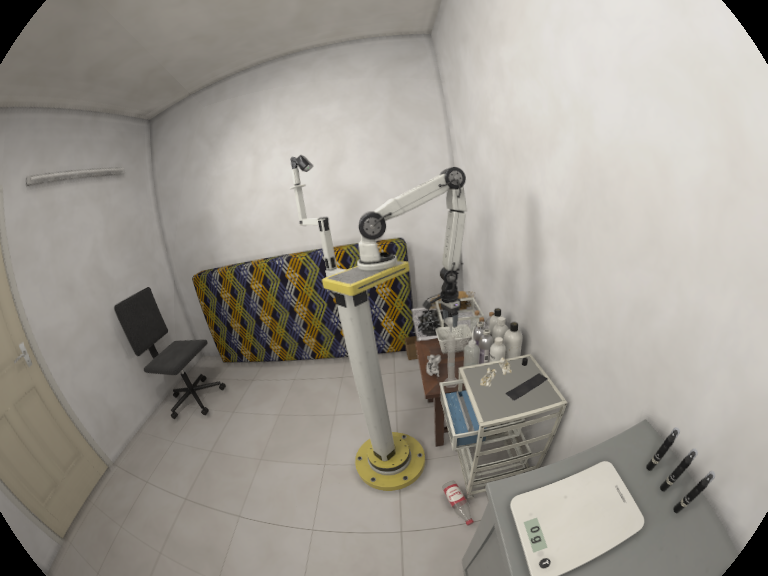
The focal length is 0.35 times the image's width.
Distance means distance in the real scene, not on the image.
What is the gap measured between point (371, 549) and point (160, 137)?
3.393 metres

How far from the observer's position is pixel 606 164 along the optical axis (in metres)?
0.436

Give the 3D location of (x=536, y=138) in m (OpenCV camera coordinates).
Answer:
(0.521, -0.511, 0.712)

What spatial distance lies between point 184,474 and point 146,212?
7.224 ft

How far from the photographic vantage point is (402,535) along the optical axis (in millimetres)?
789

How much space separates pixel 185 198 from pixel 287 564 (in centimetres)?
270.1

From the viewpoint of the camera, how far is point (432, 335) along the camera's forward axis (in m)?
1.520

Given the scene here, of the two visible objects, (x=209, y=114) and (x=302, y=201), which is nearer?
(x=302, y=201)

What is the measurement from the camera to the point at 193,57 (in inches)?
40.56

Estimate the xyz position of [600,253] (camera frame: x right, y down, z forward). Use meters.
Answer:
(0.564, -0.090, 0.534)

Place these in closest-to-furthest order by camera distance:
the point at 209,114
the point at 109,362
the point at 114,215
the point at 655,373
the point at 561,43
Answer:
the point at 655,373, the point at 561,43, the point at 109,362, the point at 114,215, the point at 209,114

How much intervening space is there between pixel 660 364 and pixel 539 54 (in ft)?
2.989

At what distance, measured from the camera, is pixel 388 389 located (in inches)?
69.46

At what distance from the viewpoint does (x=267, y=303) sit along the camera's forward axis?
79.76 inches

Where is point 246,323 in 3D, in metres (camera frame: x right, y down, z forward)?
(-1.187, 0.306, 2.090)

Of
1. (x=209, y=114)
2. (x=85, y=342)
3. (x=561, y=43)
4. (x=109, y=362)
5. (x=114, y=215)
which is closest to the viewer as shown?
(x=561, y=43)

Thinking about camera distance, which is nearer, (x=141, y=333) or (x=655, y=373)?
(x=655, y=373)

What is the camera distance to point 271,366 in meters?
2.174

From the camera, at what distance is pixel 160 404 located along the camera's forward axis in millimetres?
1630

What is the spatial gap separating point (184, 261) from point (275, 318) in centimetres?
113.0

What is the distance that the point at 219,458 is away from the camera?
1.199 metres

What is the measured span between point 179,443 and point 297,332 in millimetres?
1326

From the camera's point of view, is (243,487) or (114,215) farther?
(114,215)
